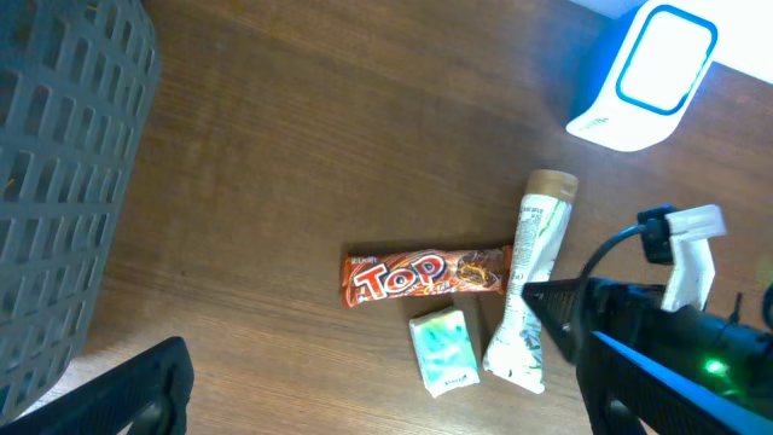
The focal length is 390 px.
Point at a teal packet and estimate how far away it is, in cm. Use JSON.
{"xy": [439, 330], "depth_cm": 38.9}
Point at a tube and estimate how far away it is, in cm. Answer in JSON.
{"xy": [513, 354], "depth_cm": 37.5}
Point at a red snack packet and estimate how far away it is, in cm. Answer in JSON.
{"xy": [425, 272], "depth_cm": 39.0}
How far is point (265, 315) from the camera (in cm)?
38.4
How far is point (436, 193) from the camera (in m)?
0.411
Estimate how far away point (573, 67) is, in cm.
43.5
